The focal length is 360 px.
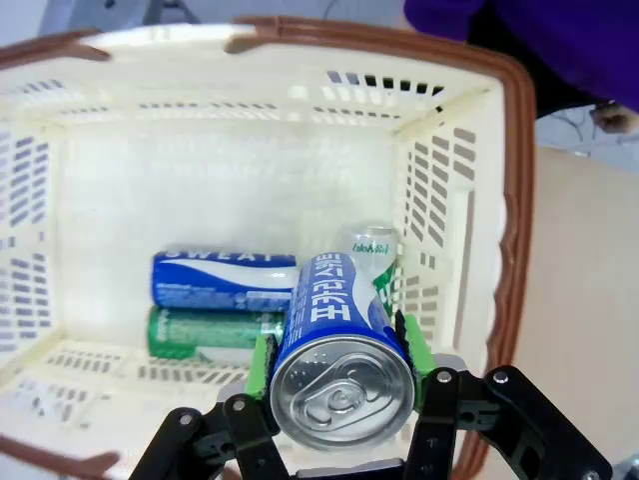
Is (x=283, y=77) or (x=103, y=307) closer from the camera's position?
(x=283, y=77)

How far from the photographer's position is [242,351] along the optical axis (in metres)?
0.31

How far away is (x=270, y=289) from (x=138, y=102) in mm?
192

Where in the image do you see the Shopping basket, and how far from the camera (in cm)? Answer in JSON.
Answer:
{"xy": [515, 201], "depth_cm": 16.5}

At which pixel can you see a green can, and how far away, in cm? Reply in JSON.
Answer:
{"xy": [209, 331], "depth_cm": 30.8}

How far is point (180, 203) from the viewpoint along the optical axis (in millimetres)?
336

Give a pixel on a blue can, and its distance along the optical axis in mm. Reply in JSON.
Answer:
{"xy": [339, 346], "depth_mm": 112}

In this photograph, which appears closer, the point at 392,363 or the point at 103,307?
the point at 392,363

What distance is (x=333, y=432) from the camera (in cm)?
11.3

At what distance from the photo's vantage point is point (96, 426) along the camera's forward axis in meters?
0.20

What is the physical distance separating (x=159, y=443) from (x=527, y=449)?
0.336 ft

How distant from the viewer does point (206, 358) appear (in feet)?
1.02

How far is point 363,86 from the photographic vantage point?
8.49 inches

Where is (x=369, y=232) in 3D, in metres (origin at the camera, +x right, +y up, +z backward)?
(0.044, 0.012, -0.315)

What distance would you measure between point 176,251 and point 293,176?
0.14 m

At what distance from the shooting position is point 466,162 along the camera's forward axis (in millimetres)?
214

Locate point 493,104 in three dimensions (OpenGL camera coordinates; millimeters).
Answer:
(97, 79, -175)

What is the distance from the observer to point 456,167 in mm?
228

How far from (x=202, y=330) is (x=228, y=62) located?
0.744 feet

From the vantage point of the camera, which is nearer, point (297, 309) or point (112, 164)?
point (297, 309)
